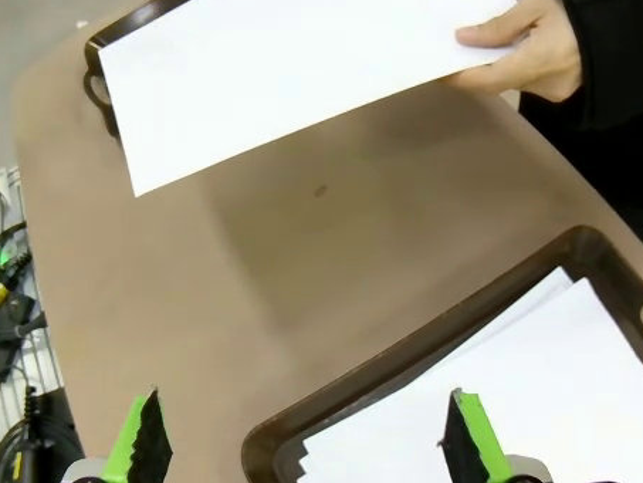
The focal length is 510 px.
which nearer the point at (464, 31) vs the point at (606, 377) = The point at (464, 31)
Euclidean the point at (606, 377)–the point at (331, 401) = 24.8 centimetres
closer to camera (the point at (331, 401) vs the point at (511, 138)) = The point at (331, 401)
nearer the camera, the point at (620, 24) or the point at (408, 166) = The point at (620, 24)
